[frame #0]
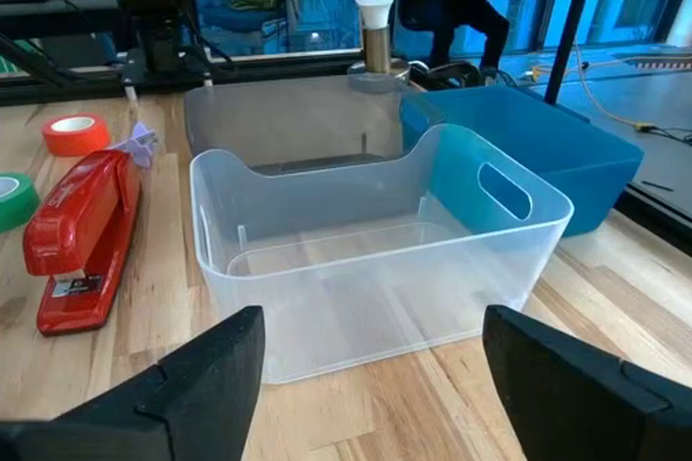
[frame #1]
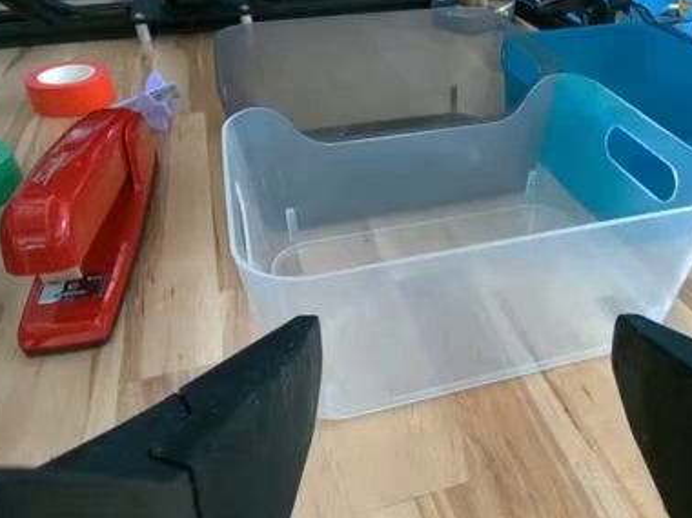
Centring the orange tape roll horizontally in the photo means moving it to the right.
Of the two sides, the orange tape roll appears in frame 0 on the left.
